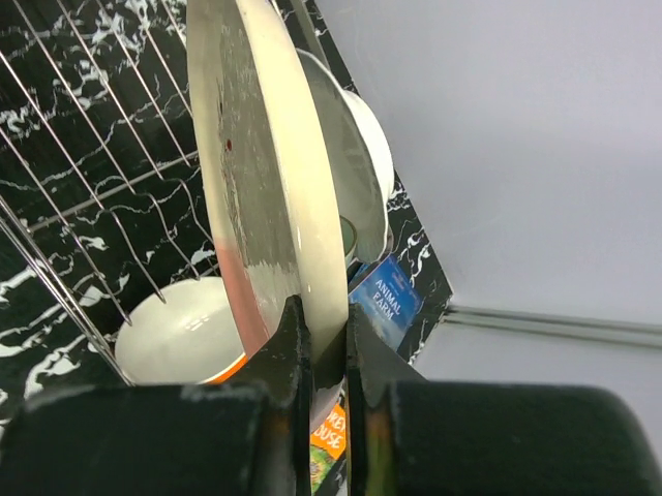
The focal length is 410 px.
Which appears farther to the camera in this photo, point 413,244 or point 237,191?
point 413,244

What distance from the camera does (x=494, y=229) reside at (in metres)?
0.63

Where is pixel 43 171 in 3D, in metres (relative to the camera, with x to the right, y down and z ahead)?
(-0.244, -0.068, 0.335)

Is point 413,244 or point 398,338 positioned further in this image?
point 413,244

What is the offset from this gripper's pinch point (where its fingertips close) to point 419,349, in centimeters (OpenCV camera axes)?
(14.8, 14.9, 55.3)

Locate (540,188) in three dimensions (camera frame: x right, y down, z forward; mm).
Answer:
(275, -86, 539)

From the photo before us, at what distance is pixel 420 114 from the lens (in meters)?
0.57

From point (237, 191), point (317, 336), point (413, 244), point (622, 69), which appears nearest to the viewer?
point (317, 336)

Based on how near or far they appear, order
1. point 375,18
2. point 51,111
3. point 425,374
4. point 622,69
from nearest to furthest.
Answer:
point 425,374 < point 51,111 < point 622,69 < point 375,18

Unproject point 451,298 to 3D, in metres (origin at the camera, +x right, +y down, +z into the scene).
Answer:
(0.224, 0.088, 0.781)

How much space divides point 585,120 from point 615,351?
349 millimetres

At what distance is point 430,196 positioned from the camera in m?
0.66

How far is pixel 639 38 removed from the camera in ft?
1.25

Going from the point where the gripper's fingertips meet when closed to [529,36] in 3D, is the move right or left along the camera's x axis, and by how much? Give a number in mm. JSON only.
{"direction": "right", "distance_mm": 211}

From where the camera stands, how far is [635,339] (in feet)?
1.89

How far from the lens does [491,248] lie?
0.66 m

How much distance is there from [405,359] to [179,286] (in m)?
0.40

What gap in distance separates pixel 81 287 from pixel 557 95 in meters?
0.53

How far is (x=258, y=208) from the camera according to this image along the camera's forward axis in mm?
202

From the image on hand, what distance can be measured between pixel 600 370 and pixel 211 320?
54.6 centimetres

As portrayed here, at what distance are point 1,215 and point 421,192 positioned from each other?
538 mm

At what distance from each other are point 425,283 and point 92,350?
0.52 meters

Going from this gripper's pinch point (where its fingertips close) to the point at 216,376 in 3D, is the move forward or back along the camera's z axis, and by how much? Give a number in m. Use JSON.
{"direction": "forward", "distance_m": 0.211}

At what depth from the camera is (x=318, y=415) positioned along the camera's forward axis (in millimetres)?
120

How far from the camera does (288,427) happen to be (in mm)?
55

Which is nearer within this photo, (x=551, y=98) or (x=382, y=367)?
(x=382, y=367)

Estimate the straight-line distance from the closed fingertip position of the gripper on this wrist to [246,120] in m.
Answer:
0.09
